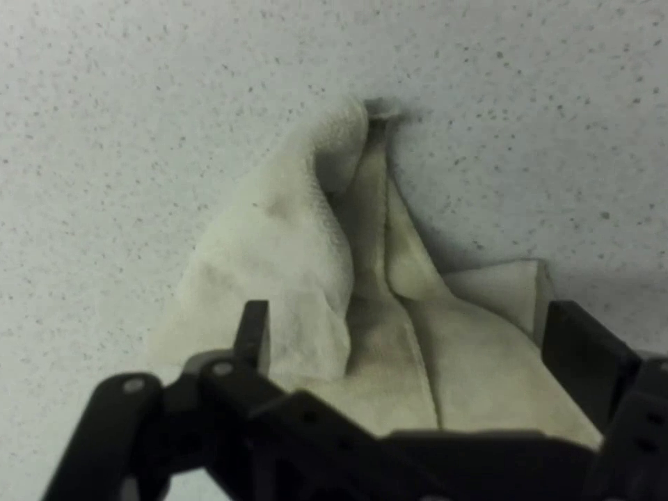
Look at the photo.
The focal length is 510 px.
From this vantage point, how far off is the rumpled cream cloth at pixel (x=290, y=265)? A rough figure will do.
21 cm
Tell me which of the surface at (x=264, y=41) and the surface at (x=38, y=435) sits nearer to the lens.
the surface at (x=264, y=41)
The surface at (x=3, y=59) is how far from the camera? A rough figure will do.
21 cm
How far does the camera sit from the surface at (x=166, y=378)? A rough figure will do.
27 cm
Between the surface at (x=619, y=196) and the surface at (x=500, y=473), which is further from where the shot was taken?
the surface at (x=619, y=196)
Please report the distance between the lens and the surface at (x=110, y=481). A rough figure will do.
8 cm
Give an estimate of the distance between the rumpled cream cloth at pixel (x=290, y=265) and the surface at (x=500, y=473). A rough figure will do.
13 cm
